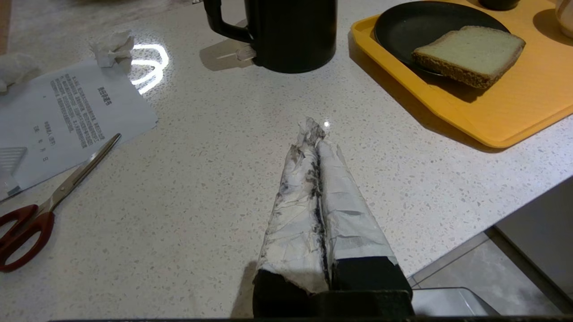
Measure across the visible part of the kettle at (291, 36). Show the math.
True size: about 16.3 cm
Edge pixels: (225, 36), (335, 36)
Apparent size = 335 - 225 = 110 px
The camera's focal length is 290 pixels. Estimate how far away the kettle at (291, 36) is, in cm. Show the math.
Depth = focal length * true size / apparent size = 290 * 16.3 / 110 = 43.0 cm
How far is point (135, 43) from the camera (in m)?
0.543
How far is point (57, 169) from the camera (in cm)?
37.7
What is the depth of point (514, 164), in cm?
32.9
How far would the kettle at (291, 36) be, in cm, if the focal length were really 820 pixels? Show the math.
Depth = focal length * true size / apparent size = 820 * 16.3 / 110 = 121.5 cm
